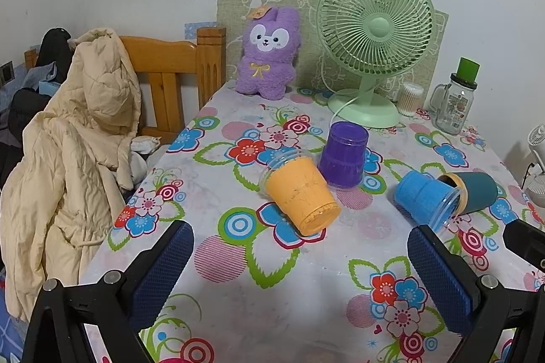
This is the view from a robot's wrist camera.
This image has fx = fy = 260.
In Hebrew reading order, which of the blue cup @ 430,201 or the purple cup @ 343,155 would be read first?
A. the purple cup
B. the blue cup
B. the blue cup

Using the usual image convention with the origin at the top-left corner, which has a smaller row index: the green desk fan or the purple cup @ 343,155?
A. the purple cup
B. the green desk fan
B. the green desk fan

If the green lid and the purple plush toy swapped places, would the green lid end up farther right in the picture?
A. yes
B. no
B. no

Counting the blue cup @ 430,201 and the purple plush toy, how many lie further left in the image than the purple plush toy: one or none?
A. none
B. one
A. none

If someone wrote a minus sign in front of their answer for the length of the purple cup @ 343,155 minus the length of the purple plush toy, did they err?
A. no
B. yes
A. no

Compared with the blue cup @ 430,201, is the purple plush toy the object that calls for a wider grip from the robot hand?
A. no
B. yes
B. yes

